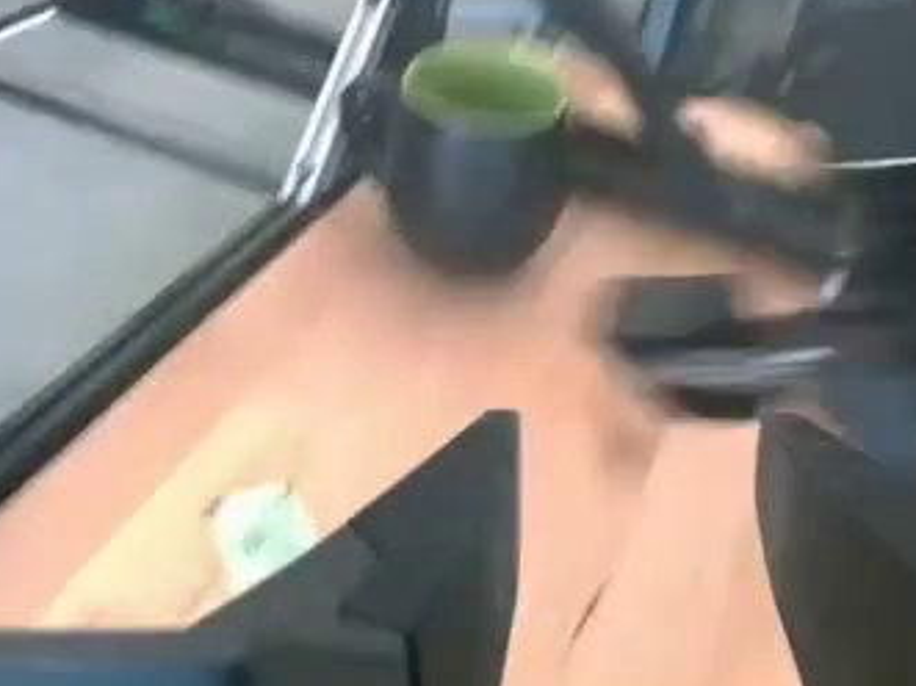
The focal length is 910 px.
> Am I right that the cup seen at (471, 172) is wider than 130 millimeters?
no
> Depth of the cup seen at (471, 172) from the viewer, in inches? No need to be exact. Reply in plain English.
The cup seen at (471, 172) has a depth from the camera of 18 inches.
